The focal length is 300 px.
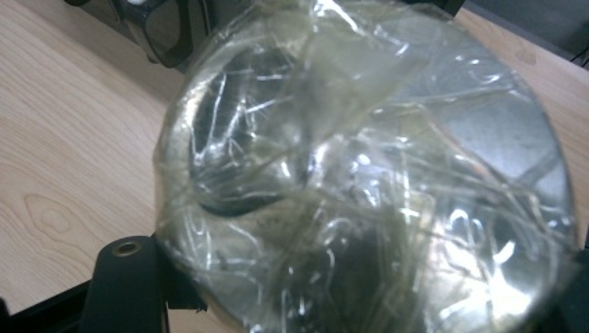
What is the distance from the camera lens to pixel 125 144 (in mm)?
237

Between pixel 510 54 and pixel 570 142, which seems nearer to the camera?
pixel 570 142

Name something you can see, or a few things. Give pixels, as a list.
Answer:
- shiny metal lid (368, 172)

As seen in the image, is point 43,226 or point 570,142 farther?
point 570,142

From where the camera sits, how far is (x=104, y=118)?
24.5 cm

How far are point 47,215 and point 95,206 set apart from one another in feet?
0.097

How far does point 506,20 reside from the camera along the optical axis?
139.8 cm

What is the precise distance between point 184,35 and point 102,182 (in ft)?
0.401

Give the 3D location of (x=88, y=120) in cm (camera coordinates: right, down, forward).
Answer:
(-16.6, -3.7, 24.3)

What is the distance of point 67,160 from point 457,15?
428mm

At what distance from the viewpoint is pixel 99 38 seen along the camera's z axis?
0.280 meters

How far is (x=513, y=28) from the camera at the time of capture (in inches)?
54.21

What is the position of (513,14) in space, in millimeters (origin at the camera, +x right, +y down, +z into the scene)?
(1038, -720, 1420)

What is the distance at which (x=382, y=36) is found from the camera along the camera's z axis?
0.175 metres

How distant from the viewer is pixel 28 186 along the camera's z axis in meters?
0.214

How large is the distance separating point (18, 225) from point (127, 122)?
3.93 inches

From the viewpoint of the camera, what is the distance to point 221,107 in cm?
14.6

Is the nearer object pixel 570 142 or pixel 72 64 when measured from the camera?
pixel 72 64
